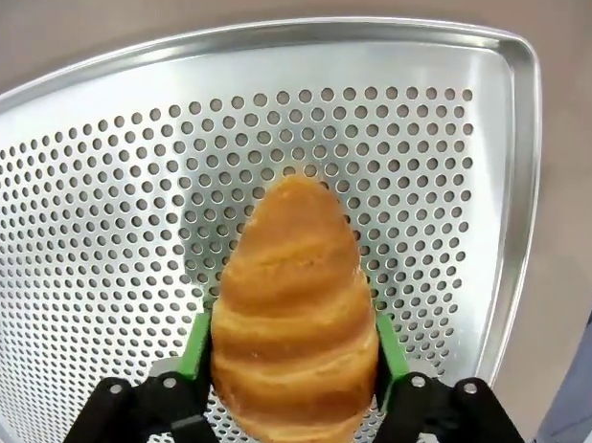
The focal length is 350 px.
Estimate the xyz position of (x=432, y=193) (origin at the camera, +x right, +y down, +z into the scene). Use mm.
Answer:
(56, -12, 135)

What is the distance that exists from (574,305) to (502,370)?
6.1 cm

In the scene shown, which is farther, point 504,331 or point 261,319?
point 504,331

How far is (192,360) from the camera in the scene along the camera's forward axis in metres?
0.10

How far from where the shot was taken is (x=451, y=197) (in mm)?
136

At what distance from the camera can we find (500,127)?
125 millimetres

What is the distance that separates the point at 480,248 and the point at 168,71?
0.15 metres

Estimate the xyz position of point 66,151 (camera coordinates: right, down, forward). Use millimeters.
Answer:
(-101, -31, 127)

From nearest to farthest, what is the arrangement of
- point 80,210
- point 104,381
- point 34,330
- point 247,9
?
point 104,381 → point 247,9 → point 80,210 → point 34,330

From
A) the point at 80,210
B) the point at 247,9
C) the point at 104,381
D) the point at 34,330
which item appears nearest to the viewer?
the point at 104,381

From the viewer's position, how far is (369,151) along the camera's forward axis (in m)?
0.13

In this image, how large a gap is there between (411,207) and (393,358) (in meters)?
0.06

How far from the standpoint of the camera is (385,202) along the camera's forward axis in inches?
5.34

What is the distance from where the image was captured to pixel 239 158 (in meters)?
0.13

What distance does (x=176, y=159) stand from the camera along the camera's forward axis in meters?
0.13

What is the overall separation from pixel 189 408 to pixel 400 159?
0.11m

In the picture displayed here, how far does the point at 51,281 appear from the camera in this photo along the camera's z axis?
14.6 cm

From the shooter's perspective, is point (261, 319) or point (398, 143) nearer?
point (261, 319)

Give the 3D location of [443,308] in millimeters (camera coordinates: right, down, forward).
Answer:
(71, 41, 152)

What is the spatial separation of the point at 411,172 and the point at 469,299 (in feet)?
0.23

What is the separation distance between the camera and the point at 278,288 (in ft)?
0.34

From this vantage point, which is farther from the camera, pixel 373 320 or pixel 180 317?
pixel 180 317

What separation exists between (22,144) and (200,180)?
0.09 metres
